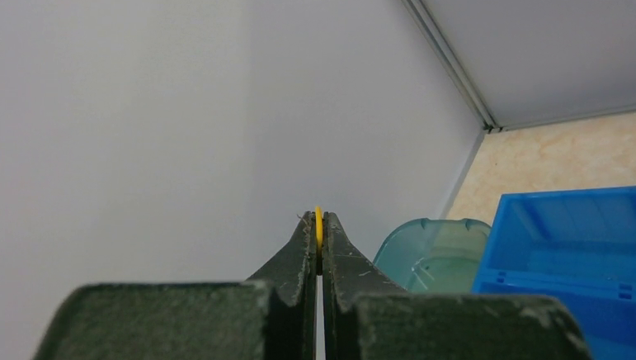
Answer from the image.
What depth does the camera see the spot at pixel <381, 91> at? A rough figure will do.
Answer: The spot at pixel <381, 91> sits about 75 cm away.
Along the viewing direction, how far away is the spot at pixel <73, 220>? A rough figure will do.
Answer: 45 cm.
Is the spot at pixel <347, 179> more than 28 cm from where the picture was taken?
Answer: Yes.
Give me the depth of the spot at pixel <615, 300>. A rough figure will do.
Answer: The spot at pixel <615, 300> sits about 39 cm away.
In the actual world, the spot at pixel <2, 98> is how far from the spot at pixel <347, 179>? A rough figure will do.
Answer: I get 52 cm.
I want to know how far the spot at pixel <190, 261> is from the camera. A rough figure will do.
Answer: Around 53 cm.
